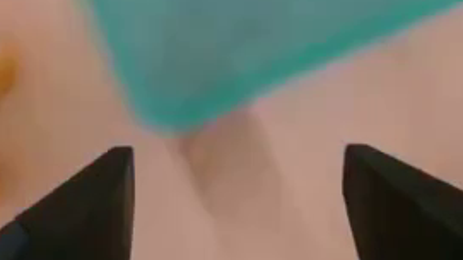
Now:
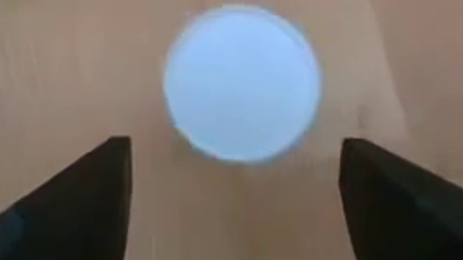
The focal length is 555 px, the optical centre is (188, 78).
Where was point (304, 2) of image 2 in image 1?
out of view
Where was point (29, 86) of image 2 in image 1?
out of view
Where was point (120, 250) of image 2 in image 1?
on the gripper
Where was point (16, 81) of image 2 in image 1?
out of view
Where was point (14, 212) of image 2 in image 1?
on the gripper
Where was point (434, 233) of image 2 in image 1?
on the gripper
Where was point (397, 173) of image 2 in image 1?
on the gripper
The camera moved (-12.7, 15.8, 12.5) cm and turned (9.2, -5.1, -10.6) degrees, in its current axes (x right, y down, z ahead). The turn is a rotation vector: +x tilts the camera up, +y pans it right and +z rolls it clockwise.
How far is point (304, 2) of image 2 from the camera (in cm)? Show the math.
Match in image 1: out of view, so can't triangulate
Estimated depth ≈ 16.1 cm
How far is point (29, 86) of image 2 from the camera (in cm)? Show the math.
Match in image 1: out of view, so can't triangulate
Estimated depth ≈ 15.6 cm
